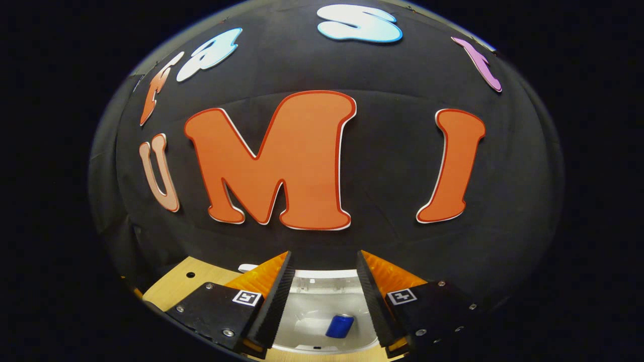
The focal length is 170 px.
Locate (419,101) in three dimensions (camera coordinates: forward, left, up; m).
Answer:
(0.210, -0.171, 0.169)

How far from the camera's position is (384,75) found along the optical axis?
0.652 feet

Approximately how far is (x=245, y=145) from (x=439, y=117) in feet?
1.185

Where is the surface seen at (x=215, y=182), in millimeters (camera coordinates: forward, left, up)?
(289, 231, 6)

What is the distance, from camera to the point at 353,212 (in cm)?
30.6

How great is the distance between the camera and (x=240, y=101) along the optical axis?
223mm

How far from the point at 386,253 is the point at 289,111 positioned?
41.7 centimetres

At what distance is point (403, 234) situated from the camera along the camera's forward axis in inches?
12.92

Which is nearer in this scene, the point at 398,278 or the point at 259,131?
the point at 398,278

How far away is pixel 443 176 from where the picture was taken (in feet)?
0.855

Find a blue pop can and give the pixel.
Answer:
[340, 326]

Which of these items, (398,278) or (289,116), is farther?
(289,116)

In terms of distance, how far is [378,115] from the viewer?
0.231m

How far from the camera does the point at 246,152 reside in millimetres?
259

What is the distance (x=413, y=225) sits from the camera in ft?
1.037

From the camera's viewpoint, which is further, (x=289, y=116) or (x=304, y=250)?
(x=304, y=250)

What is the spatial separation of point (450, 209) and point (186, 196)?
67.9cm

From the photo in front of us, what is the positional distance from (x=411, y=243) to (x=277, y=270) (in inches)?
14.38
